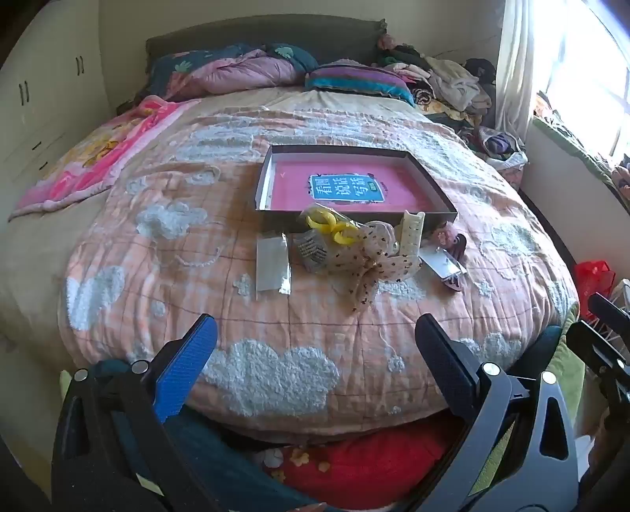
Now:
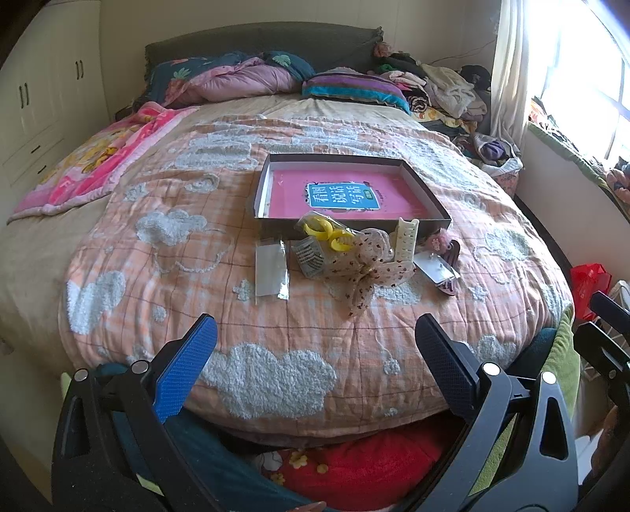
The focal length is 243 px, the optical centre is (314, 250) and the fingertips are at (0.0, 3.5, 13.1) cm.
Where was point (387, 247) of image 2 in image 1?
[392, 241]
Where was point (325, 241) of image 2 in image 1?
[328, 234]
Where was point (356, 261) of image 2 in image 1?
[360, 255]
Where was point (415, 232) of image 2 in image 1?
[421, 225]
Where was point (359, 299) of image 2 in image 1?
[363, 294]
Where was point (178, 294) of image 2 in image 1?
[178, 288]
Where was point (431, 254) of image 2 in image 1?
[437, 248]
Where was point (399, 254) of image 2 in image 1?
[405, 248]
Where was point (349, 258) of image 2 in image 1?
[352, 252]
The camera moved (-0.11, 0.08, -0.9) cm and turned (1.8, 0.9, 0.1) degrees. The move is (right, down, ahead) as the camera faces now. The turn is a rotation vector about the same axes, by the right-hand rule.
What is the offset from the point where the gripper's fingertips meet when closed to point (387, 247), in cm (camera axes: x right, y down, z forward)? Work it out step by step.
Match in image 1: (392, 241)
Lens distortion: small
Corrected for the turn = (392, 241) rotated by (-1.8, -0.9, -0.1) degrees = (388, 249)
Disparity in y = 249 - 247 = 2 px, too small to triangulate
Depth: about 28.1 cm
Right of the camera: about 8.7 cm
Down from the camera: about -0.4 cm
From the fingertips = (right, down, depth) - fingertips = (8.7, -0.4, 28.1) - (0.0, 3.5, 13.1) = (8.7, -3.9, 15.0) cm
If I closed now, would that point be between the fingertips? no
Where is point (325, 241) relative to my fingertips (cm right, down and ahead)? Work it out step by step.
Match in image 1: (328, 234)
Lens distortion: small
Corrected for the turn = (328, 234) rotated by (-1.8, -0.9, -0.1) degrees = (324, 242)
Disparity in x = 324 - 325 = -1 px, too small to triangulate
Depth: about 30.6 cm
Right of the camera = (x - centre x) * depth / focal length = (325 - 314) * 30.6 / 243 = 1.4 cm
Down from the camera = (y - centre y) * depth / focal length = (241 - 250) * 30.6 / 243 = -1.1 cm
From the fingertips = (right, down, depth) - fingertips = (1.4, -1.1, 30.6) - (0.0, 3.5, 13.1) = (1.4, -4.6, 17.5) cm
If I closed now, would that point be between the fingertips? no
